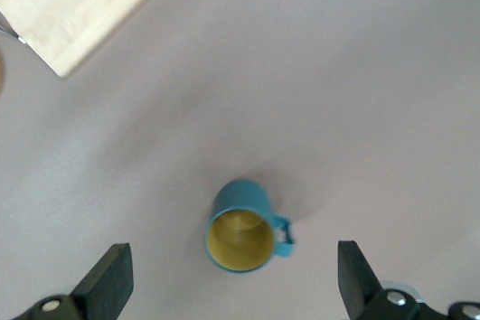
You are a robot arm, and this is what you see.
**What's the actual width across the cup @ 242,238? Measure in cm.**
Roughly 8.5 centimetres.

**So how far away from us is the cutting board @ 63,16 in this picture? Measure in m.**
That's 0.418 metres.

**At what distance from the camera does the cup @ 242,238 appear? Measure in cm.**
Depth: 44.2 centimetres.

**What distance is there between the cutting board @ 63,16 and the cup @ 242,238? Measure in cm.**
They're about 34.9 centimetres apart.

